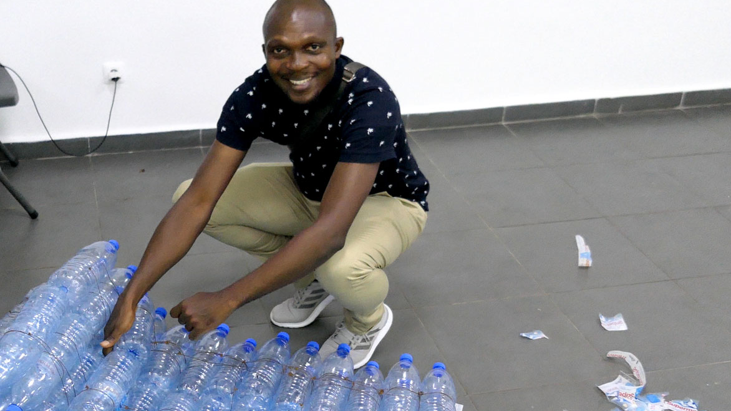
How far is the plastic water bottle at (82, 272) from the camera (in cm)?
252.9
